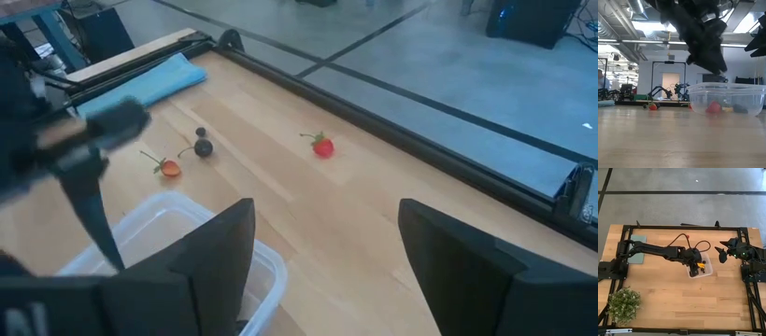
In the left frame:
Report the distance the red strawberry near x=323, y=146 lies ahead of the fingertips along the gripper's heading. ~0.312 m
